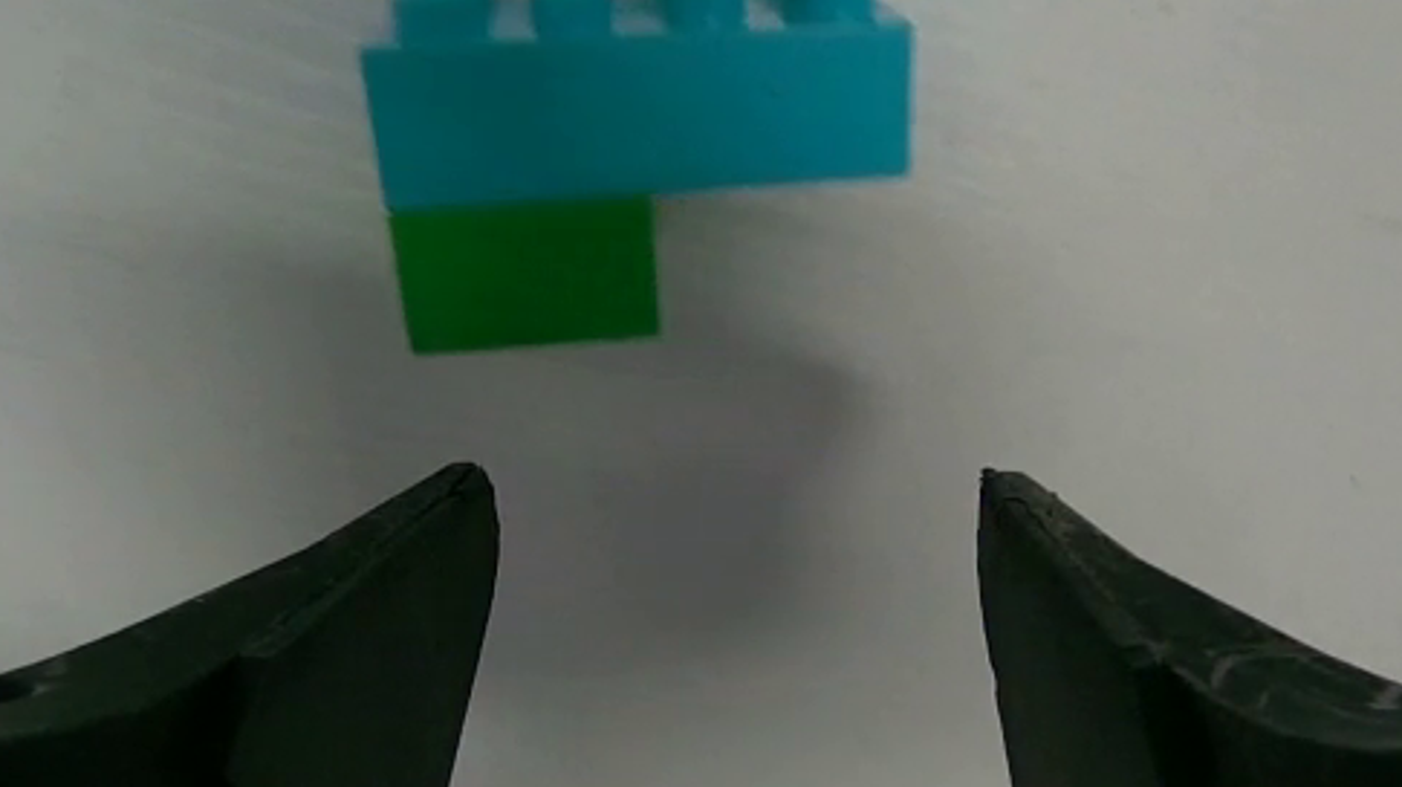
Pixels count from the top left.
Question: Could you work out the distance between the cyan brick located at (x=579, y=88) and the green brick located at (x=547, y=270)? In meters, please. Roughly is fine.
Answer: Roughly 0.02 m.

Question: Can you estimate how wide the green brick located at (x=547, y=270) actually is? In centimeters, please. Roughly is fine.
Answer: Roughly 2 cm.

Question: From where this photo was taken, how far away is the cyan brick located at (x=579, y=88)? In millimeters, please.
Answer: Its depth is about 130 mm.

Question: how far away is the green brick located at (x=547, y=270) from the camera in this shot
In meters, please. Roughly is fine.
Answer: 0.14 m.

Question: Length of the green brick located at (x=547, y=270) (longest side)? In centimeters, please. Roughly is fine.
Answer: Around 3 cm, longest side.

